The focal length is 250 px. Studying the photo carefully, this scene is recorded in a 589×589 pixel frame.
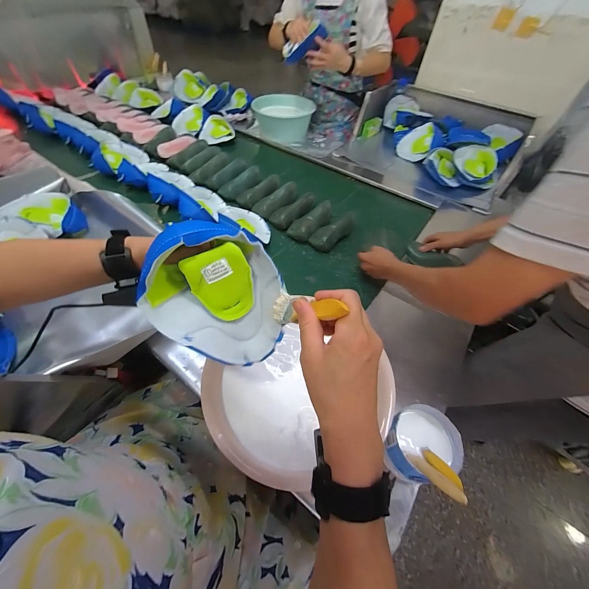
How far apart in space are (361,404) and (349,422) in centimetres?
1.8

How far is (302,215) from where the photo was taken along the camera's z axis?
90.4 centimetres

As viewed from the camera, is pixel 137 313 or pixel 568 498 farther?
pixel 568 498

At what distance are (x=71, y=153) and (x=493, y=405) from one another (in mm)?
1859

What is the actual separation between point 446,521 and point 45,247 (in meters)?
1.471

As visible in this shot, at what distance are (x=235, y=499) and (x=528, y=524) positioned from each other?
1270 mm

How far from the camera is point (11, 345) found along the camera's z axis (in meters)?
0.513

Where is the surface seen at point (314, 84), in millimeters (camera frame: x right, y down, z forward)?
(104, -1094, 1316)

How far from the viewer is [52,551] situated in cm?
16.7

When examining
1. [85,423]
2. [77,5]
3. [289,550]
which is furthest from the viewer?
[77,5]

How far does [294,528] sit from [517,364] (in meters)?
0.525

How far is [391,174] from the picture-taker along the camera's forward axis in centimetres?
117.9

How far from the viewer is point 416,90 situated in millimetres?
1346

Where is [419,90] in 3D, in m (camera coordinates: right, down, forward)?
(0.665, -1.083, 1.342)

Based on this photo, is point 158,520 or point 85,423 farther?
point 85,423

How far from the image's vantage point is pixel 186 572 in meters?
0.250

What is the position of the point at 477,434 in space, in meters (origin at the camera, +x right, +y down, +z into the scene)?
(0.495, 0.380, 0.686)

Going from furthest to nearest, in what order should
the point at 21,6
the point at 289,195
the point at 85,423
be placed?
the point at 21,6 → the point at 289,195 → the point at 85,423

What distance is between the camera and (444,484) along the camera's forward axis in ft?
1.091

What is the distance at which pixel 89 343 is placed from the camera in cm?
53.1

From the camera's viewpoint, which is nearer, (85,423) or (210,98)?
(85,423)

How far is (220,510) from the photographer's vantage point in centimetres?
39.3

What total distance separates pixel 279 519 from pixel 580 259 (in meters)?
0.582
